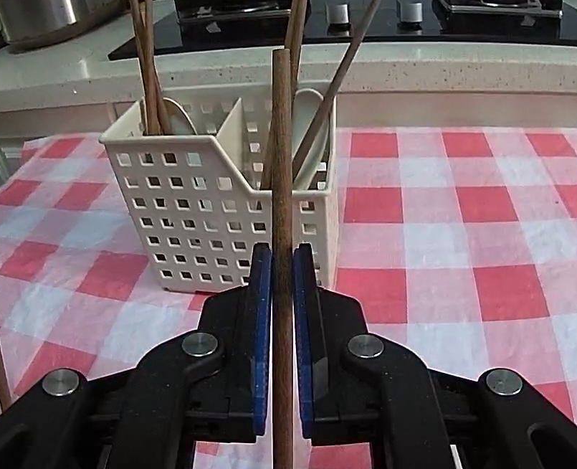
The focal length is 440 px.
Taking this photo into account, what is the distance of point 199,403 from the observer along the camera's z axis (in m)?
0.08

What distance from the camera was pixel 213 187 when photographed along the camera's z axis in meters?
0.28

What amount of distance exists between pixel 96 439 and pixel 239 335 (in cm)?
3.6

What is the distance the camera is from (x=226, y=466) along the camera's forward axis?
0.798ft

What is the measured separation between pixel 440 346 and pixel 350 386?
0.24 meters

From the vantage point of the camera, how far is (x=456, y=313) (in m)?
0.31

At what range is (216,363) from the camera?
0.270ft

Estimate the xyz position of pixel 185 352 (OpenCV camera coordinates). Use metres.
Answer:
(-0.020, 0.023, 0.082)

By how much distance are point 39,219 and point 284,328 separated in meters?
0.44

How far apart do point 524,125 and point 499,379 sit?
526 mm

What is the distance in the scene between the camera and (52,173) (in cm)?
53.9

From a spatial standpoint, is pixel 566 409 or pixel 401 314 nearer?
pixel 566 409

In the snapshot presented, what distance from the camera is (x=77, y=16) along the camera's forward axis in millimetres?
738

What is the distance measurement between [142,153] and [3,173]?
2.125 ft

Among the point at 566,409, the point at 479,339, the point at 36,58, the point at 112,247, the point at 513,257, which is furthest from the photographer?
the point at 36,58

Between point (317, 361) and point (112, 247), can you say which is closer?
point (317, 361)

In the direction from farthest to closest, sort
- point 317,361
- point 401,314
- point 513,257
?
1. point 513,257
2. point 401,314
3. point 317,361

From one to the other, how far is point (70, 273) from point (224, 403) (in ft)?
1.20

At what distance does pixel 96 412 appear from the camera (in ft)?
0.24

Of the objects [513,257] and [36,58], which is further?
[36,58]

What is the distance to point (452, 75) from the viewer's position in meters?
0.46

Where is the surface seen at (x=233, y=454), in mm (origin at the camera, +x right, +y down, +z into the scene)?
(-32, 137, 249)

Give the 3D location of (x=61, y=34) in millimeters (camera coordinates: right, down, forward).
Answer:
(-463, -384, 740)
